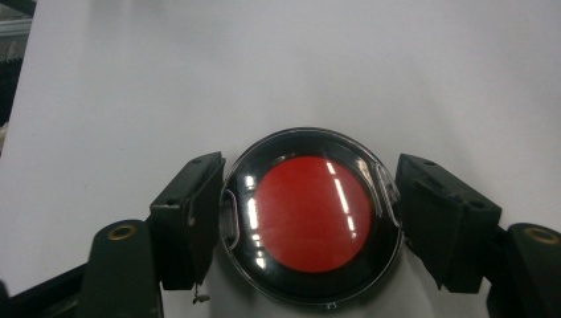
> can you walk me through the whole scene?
a round black item with a red circle in the middle and a shiny clear cover sits on a plain white surface. dark gripper fingers are on its left and right sides. a bit of darker background shows in the top left corner.
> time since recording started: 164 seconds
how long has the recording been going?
it's been going for 164 seconds.
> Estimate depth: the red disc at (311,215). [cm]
9 centimetres.
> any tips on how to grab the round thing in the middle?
grip it gently by its sides
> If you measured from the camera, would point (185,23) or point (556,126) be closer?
It's point (556,126).
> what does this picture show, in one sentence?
it shows a black gripper with its two fingers on either side of a shiny round black and red object on a white surface.
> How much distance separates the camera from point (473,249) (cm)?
Point (473,249) sits about 6 centimetres away.
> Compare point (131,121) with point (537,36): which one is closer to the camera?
That would be point (131,121).
